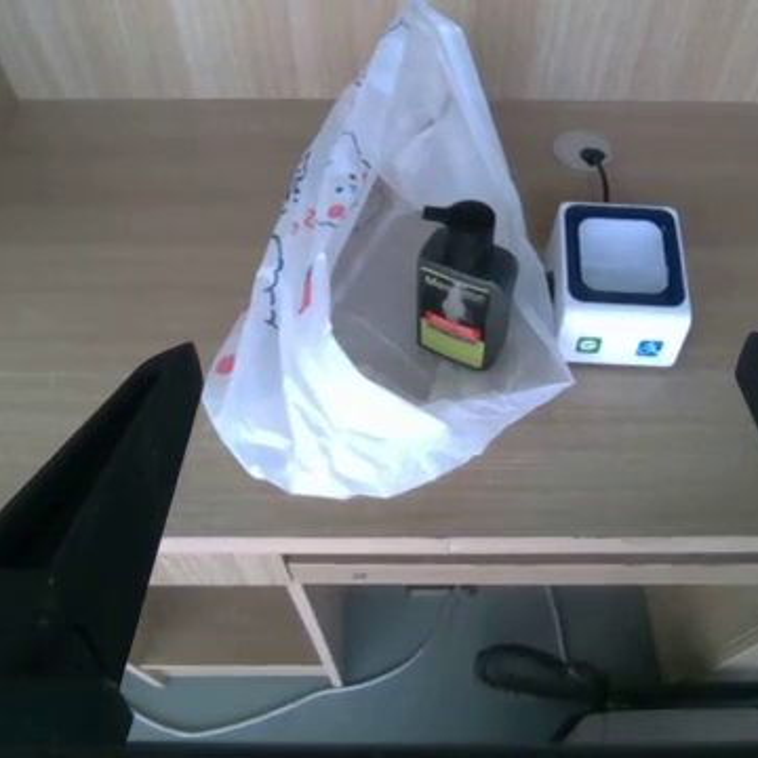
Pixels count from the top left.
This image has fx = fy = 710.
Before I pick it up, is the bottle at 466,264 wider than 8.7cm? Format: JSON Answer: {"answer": false}
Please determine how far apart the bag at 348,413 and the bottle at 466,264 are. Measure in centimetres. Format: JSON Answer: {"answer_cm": 12.9}
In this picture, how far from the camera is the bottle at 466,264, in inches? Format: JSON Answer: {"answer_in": 17.8}
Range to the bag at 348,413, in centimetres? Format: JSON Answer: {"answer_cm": 40.0}
